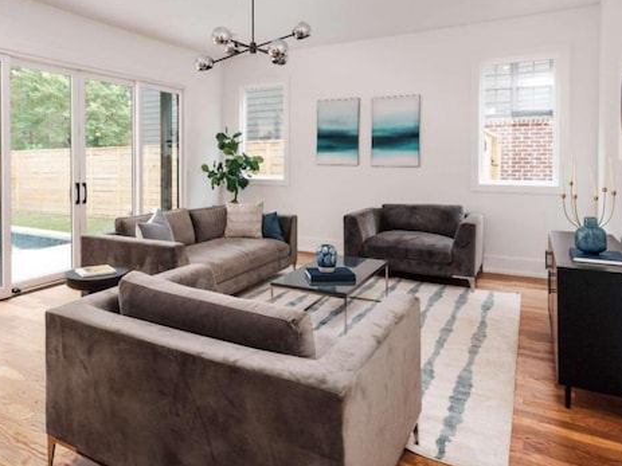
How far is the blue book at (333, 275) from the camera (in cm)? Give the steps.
Opposite edges: (306, 275), (356, 275)
True span ≈ 35.7 cm
Apparent span = 356 - 306 = 50 px
Focal length ≈ 470 px
Distance = focal length * true span / apparent span = 470 * 35.7 / 50 = 335.6 cm
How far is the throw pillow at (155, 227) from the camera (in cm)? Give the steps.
Opposite edges: (135, 233), (173, 233)
True span ≈ 32.0 cm
Apparent span = 173 - 135 = 38 px
Distance = focal length * true span / apparent span = 470 * 32.0 / 38 = 395.8 cm
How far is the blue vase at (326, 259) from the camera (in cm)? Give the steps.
Opposite edges: (326, 243), (326, 271)
True span ≈ 21.3 cm
Apparent span = 271 - 243 = 28 px
Distance = focal length * true span / apparent span = 470 * 21.3 / 28 = 357.5 cm
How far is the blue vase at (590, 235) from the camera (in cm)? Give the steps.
Opposite edges: (590, 216), (590, 254)
True span ≈ 20.8 cm
Apparent span = 254 - 216 = 38 px
Distance = focal length * true span / apparent span = 470 * 20.8 / 38 = 257.3 cm
